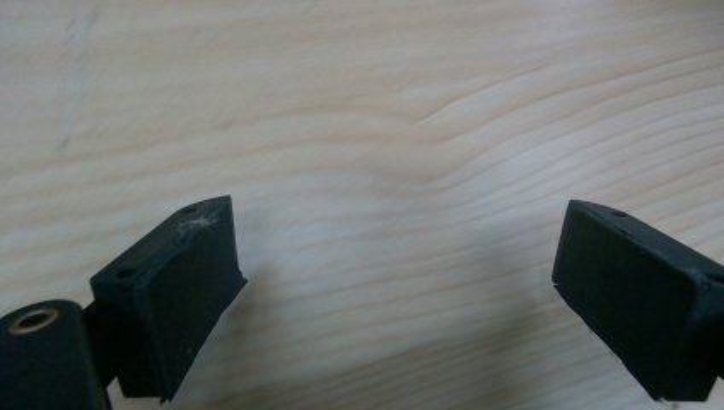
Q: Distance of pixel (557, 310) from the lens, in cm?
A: 10.3
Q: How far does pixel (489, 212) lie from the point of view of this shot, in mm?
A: 117
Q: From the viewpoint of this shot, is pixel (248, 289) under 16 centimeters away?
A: Yes.
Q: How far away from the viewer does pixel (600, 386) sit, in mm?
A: 94
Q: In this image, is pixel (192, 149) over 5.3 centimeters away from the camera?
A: Yes.
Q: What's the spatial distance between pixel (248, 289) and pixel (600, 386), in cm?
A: 9.7
